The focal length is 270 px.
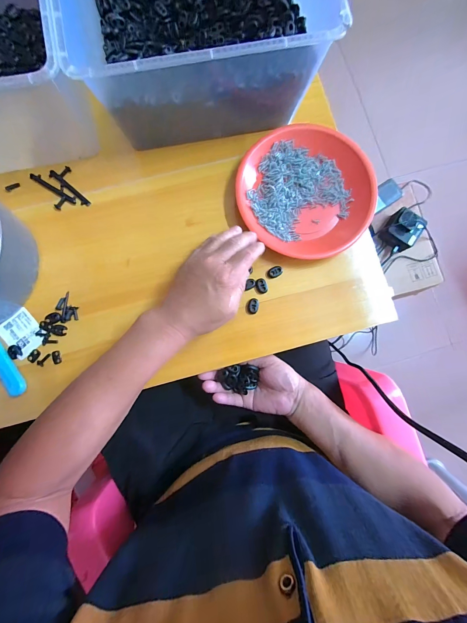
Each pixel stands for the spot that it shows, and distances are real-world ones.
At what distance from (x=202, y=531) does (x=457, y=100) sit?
1.94 metres

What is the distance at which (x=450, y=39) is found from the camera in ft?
4.06

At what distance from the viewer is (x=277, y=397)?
39.3 cm

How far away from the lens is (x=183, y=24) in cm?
41.6

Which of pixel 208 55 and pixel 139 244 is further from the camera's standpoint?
pixel 139 244

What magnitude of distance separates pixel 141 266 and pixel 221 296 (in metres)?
0.16

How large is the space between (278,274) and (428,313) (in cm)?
74.6

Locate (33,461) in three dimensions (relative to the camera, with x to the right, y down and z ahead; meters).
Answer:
(-0.187, 0.140, 0.254)

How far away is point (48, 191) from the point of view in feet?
1.30

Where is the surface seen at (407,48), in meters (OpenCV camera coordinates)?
(0.878, -1.329, 1.374)

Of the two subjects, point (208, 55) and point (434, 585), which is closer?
point (434, 585)

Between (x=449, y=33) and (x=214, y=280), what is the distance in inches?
72.25

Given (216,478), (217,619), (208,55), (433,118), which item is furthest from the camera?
(433,118)

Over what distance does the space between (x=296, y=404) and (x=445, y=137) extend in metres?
1.68

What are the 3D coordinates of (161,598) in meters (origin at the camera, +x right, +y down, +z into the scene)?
(-0.055, 0.216, 0.204)

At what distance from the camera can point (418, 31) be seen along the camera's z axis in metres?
1.31

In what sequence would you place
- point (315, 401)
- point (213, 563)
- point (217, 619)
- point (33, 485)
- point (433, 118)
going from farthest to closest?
1. point (433, 118)
2. point (315, 401)
3. point (33, 485)
4. point (213, 563)
5. point (217, 619)

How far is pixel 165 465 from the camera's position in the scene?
0.40 meters

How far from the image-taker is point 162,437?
41.5cm

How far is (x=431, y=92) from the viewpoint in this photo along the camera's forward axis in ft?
4.56

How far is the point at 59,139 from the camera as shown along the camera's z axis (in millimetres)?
394

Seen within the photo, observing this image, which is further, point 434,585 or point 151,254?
point 151,254

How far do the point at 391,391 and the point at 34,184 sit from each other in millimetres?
600
